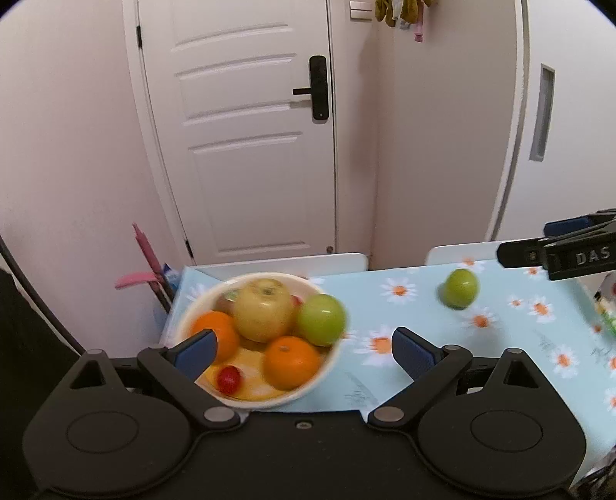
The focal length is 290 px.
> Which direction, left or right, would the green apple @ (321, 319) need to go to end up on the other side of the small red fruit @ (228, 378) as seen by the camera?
left
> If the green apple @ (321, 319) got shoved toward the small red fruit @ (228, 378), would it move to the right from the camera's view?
no
